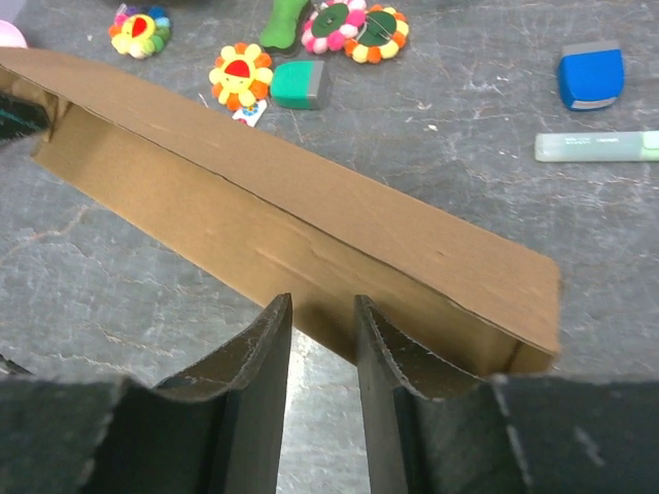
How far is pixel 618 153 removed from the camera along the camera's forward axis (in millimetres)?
307

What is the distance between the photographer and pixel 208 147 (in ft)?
0.569

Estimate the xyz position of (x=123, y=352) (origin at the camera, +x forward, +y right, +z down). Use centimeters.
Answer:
(37.4, -19.2, 9.8)

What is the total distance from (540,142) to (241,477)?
34.3 centimetres

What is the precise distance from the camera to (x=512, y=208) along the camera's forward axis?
327 mm

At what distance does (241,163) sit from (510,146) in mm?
262

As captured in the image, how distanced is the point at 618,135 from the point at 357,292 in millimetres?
280

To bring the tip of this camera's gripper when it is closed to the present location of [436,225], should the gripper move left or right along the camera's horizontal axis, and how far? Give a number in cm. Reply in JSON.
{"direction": "right", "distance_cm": 4.4}

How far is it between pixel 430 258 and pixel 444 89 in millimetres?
286

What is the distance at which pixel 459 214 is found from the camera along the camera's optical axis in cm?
33.6

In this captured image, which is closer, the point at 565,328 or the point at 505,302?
the point at 505,302

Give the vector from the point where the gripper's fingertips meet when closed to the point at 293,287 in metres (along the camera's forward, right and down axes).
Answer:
(0.020, -0.012, -0.004)

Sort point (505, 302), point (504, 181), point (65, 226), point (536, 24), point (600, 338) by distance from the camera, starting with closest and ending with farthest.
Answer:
point (505, 302) < point (600, 338) < point (504, 181) < point (536, 24) < point (65, 226)

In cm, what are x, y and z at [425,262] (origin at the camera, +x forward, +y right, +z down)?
(13.7, 3.3, 0.5)

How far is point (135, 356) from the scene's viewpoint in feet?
1.216

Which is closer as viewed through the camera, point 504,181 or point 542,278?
point 542,278

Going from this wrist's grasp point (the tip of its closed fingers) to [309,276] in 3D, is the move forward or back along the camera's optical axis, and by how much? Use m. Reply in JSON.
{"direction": "forward", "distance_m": 0.020}

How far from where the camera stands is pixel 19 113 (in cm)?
20.0

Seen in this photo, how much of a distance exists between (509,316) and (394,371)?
59 mm

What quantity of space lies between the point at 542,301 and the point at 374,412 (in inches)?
2.73

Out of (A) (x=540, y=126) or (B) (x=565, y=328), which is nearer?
(B) (x=565, y=328)

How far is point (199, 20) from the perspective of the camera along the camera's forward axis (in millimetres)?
469

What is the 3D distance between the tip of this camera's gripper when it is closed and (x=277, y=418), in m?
0.049

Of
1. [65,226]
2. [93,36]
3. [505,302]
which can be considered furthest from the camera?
[93,36]

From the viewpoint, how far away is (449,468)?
49 mm

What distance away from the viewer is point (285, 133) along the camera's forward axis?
398 mm

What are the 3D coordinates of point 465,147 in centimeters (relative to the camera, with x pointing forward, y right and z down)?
(35.0, 12.0, -8.8)
